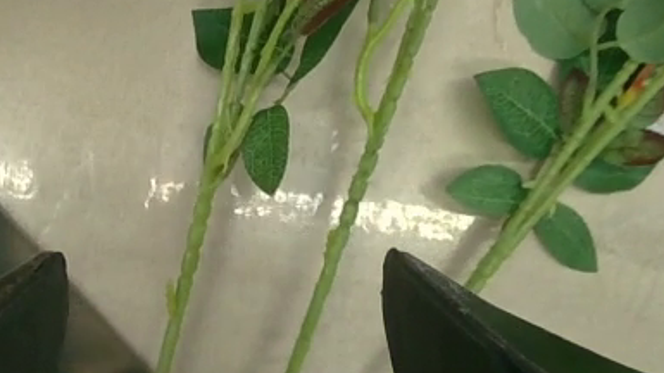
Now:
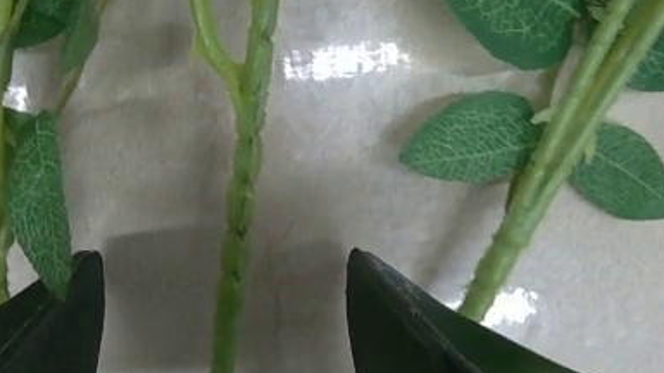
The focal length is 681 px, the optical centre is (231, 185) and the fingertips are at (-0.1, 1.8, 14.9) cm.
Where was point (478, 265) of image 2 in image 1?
[479, 261]
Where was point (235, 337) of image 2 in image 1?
[332, 277]
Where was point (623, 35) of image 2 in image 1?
[578, 150]
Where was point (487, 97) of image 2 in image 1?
[499, 168]
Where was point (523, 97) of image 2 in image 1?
[519, 174]
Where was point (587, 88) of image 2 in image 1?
[554, 176]
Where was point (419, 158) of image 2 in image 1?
[456, 192]
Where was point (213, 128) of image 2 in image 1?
[341, 149]
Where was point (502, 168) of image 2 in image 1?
[501, 210]
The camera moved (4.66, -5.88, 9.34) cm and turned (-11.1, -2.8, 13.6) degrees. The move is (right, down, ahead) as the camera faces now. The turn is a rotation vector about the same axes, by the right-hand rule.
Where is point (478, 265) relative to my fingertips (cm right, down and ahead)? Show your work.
Match in image 1: (479, 261)
Lens distortion: small
With the camera's turn undone = (479, 261) rotated by (11.1, 2.8, -13.6) degrees = (514, 64)
Parallax in y = 64 - 265 = -201 px
Pixels from centre = 64 - 185 = -121 px
Depth = (focal length · move down - pixels from centre · move ahead) / parallax = (681 · (-5.88) - (-121) · 9.34) / (-201) = (-4004.28 - (-1130.14)) / (-201) = -2874.14 / (-201) = 14.3 cm
Right of the camera = (x - centre x) · depth / focal length = (478 - 231) · 14.3 / 681 = 5.2 cm
Down from the camera = (y - centre y) · depth / focal length = (265 - 185) · 14.3 / 681 = 1.7 cm
Offset = (right, down, depth) - fingertips = (5.2, 1.7, 14.3) - (-0.1, 1.8, 14.9) = (5.3, -0.1, -0.6) cm
Would closing now pinch that exact spot? no
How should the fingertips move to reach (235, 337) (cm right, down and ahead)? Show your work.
Match in image 1: (332, 277)
Lens distortion: small
With the camera's turn undone = (332, 277) rotated by (11.1, 2.8, -13.6) degrees = (369, 115)
Parallax in y = 115 - 337 = -222 px
Pixels from centre = 115 - 185 = -70 px
Depth = (focal length · move down - pixels from centre · move ahead) / parallax = (681 · (-5.88) - (-70) · 9.34) / (-222) = (-4004.28 - (-653.8)) / (-222) = -3350.48 / (-222) = 15.1 cm
Right of the camera = (x - centre x) · depth / focal length = (235 - 231) · 15.1 / 681 = 0.1 cm
Down from the camera = (y - centre y) · depth / focal length = (337 - 185) · 15.1 / 681 = 3.4 cm
Offset = (right, down, depth) - fingertips = (0.1, 3.4, 15.1) - (-0.1, 1.8, 14.9) = (0.2, 1.6, 0.2) cm
Would closing now pinch that exact spot? maybe
